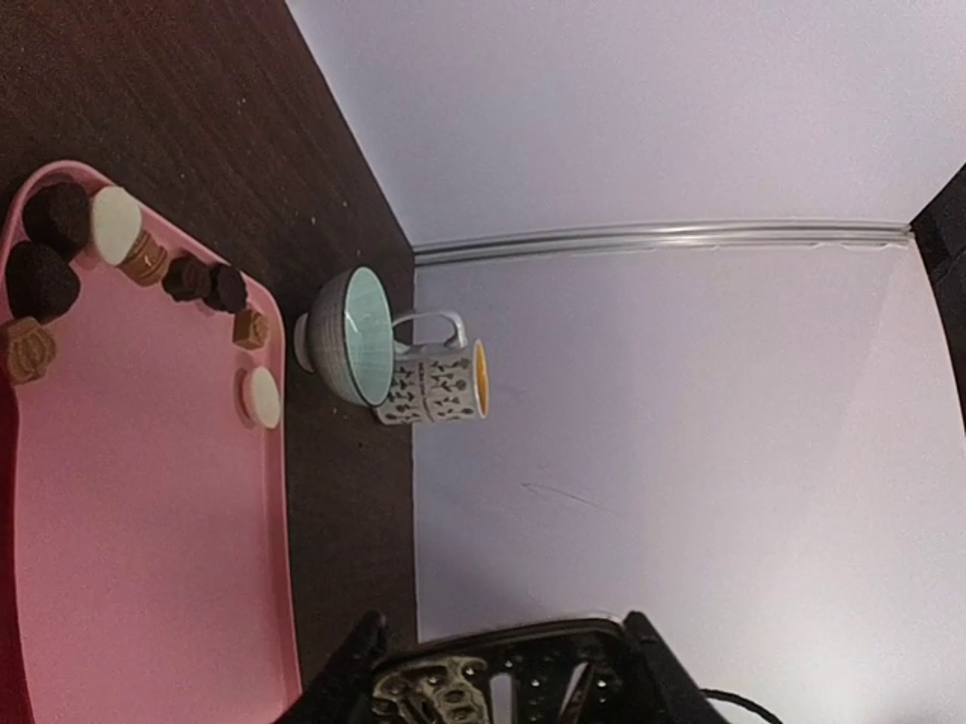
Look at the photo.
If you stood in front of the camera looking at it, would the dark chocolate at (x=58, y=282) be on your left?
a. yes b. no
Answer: b
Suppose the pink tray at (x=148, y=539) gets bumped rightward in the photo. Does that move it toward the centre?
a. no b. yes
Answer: b
